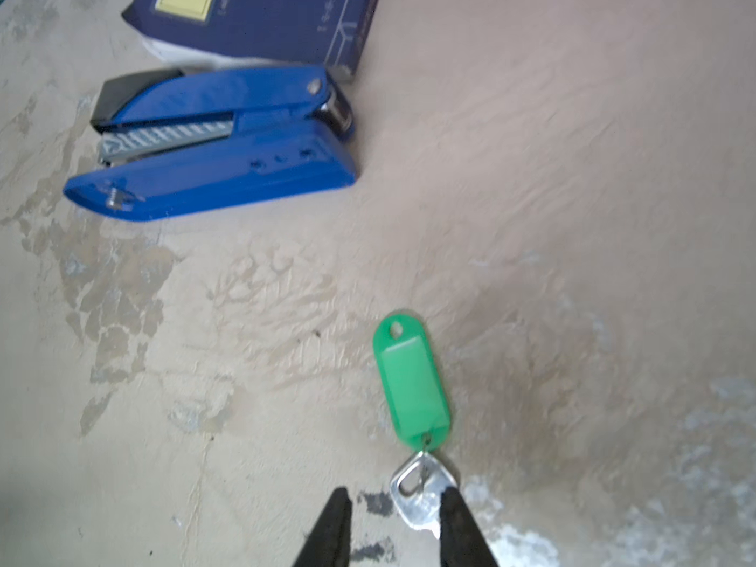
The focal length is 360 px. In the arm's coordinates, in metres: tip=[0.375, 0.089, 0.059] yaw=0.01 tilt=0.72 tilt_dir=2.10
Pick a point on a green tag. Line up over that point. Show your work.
Green tag: at (414, 391)
Going straight down, the gripper lands at: (437, 473)
Offset right in the picture ≈ -0.007 m
Offset up in the picture ≈ 0.028 m
Picture right, in the arm's axes = (cos(yaw), sin(yaw)) = (cos(0.01), sin(0.01)) = (1.000, 0.010)
Picture up, in the arm's axes = (-sin(yaw), cos(yaw)) = (-0.010, 1.000)
Move = offset right × picture right + offset up × picture up = -0.007 × (1.000, 0.010) + 0.028 × (-0.010, 1.000) = (-0.007, 0.028) m
Target = tip + move = (0.375, 0.089) + (-0.007, 0.028) = (0.368, 0.117) m
Distance to move = √((-0.007)² + 0.028²) = 0.029 m
Lined up to begin with (within 0.02 m)? 0.029 ≥ 0.02, so no
